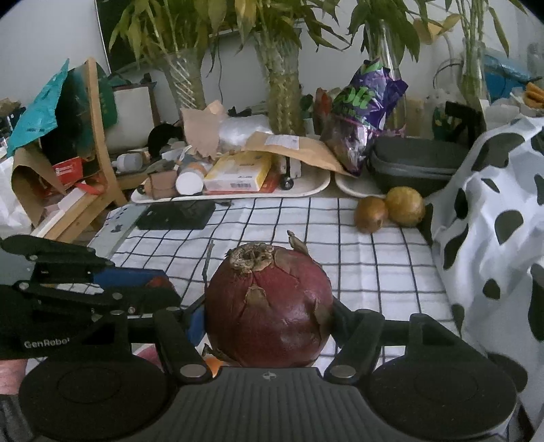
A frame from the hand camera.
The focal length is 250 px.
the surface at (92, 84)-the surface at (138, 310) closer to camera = surface at (138, 310)
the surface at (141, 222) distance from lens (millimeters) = 427
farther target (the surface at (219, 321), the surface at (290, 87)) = surface at (290, 87)
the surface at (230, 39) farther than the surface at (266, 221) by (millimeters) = 416
